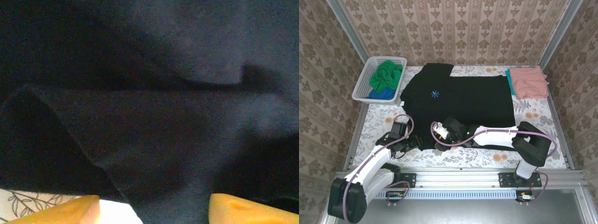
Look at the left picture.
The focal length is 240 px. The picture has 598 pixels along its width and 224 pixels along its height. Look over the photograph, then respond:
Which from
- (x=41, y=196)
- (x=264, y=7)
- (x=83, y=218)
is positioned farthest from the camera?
(x=264, y=7)

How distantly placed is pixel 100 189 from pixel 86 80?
45mm

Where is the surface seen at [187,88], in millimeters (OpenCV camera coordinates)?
(16, -10, 103)

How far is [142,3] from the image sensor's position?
0.09 meters

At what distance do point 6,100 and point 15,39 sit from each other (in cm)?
2.1

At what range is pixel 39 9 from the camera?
0.08m

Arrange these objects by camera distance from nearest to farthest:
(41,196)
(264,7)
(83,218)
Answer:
(83,218), (41,196), (264,7)

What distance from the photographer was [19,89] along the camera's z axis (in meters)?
0.08

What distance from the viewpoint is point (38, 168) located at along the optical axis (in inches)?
3.50

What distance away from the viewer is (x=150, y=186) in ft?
0.32

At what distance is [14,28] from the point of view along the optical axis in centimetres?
8.0

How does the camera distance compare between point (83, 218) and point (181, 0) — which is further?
point (181, 0)

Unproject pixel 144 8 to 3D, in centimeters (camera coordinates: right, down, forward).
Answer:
(-0.2, -3.8, 8.9)

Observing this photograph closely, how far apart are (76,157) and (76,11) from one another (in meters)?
0.05

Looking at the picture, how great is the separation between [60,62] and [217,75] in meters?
0.07

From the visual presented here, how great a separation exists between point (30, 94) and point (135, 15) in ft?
0.15

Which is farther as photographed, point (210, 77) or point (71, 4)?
point (210, 77)

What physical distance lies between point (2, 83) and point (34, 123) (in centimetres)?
1.7

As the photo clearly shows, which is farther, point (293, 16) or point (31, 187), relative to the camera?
point (293, 16)

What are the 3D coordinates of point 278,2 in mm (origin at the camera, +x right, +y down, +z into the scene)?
(65, -55, 122)

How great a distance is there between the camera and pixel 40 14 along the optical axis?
0.272ft

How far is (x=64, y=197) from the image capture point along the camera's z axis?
0.10 meters

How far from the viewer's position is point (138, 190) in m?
0.10
